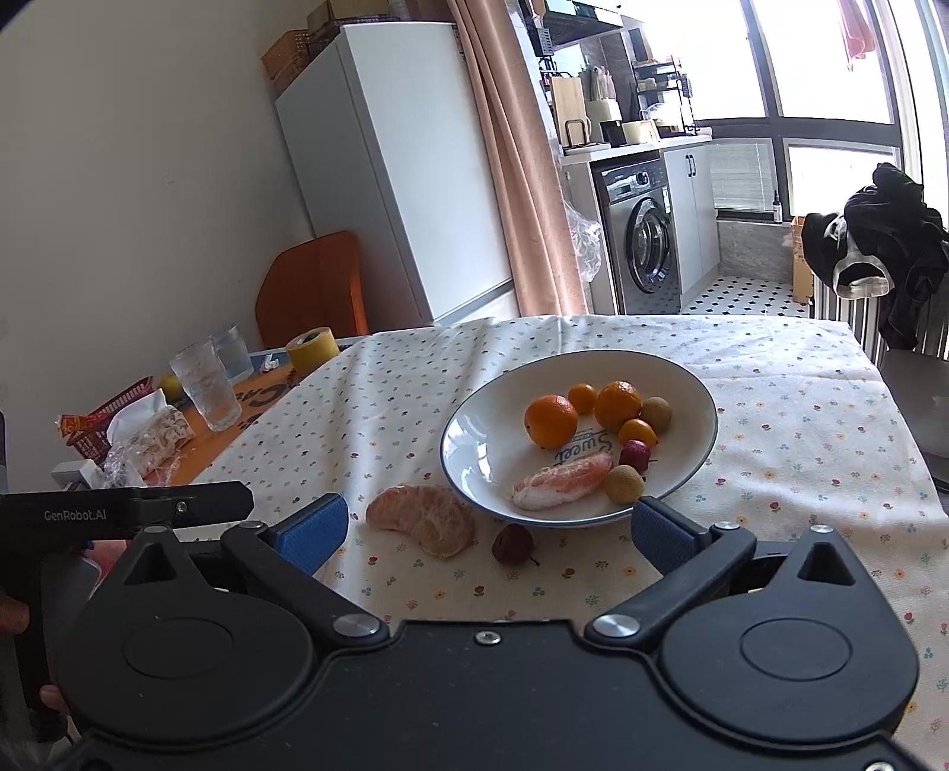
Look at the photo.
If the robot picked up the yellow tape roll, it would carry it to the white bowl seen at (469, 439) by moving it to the right in the frame.
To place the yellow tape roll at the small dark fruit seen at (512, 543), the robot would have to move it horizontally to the right in the image.
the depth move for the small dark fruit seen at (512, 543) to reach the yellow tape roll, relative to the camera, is farther
